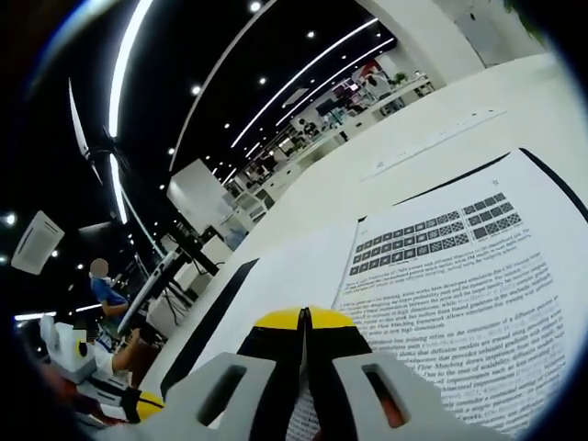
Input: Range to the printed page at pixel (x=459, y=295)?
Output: 0.072 meters
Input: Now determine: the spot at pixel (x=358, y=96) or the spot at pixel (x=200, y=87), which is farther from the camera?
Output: the spot at pixel (x=358, y=96)
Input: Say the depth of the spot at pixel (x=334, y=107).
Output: 4.789 meters
